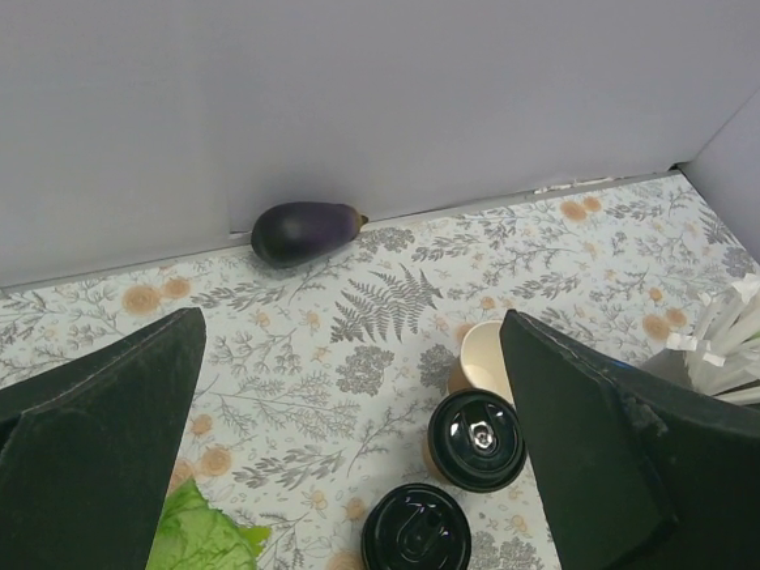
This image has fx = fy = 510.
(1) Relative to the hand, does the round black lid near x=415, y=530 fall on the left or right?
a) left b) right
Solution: b)
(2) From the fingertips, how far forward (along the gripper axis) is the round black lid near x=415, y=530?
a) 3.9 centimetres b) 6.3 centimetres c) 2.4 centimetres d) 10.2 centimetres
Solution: c)
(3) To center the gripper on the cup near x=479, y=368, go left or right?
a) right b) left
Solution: a)
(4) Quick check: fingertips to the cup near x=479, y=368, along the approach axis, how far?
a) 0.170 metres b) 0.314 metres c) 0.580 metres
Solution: a)
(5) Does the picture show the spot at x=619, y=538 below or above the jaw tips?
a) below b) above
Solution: a)
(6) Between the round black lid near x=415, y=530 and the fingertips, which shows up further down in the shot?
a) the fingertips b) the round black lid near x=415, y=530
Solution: b)
